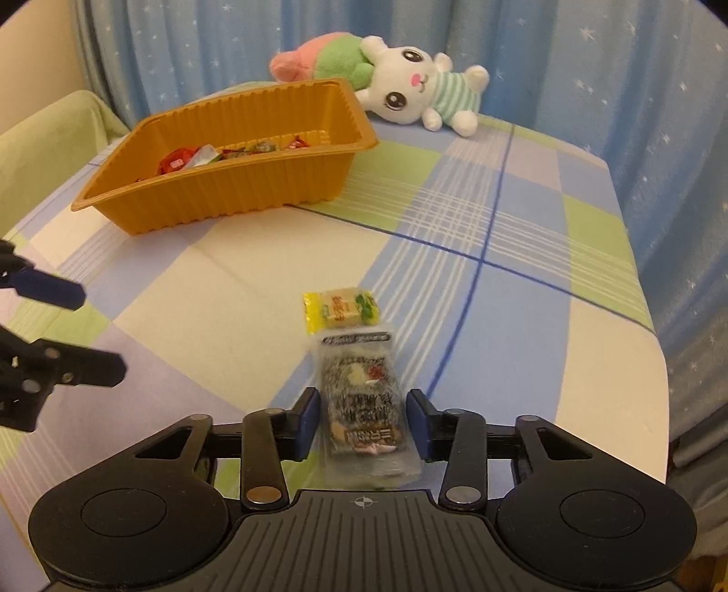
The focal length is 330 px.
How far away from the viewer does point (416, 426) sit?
0.363 ft

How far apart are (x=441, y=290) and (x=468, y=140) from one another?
0.957ft

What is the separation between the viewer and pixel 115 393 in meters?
0.171

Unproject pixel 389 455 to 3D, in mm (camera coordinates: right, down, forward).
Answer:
(10, 54, 125)

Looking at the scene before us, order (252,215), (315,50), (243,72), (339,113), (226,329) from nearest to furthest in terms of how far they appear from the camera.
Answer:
(226,329) < (252,215) < (339,113) < (315,50) < (243,72)

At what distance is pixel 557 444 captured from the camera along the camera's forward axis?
0.240ft

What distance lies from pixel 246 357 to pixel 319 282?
0.073m

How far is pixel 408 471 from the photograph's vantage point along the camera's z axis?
12.3 cm

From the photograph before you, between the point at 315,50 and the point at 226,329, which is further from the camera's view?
the point at 315,50

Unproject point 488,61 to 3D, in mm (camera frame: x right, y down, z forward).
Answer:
(238, -481, 483)

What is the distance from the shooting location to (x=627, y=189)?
0.527 metres

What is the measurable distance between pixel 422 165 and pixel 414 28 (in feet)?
1.176

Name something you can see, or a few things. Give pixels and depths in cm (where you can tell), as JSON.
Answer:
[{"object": "yellow wrapped candy", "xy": [341, 310], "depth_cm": 20.2}, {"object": "clear dark-printed snack packet", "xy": [361, 410]}]

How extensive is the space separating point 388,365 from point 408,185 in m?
0.226

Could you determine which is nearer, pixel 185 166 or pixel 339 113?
pixel 185 166

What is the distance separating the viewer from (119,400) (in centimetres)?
16.9

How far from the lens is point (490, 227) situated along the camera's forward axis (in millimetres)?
273

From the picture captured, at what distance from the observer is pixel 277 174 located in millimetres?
247
